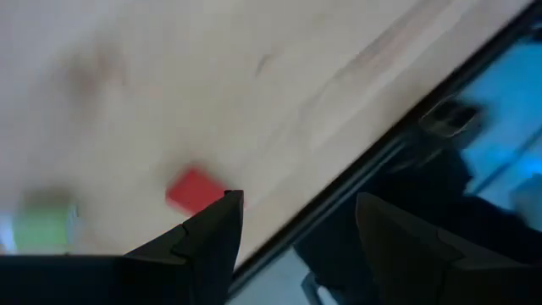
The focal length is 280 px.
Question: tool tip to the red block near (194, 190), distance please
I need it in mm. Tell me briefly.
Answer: Roughly 161 millimeters.

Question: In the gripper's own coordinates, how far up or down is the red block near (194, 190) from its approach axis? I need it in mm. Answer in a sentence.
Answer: Go 59 millimeters down.

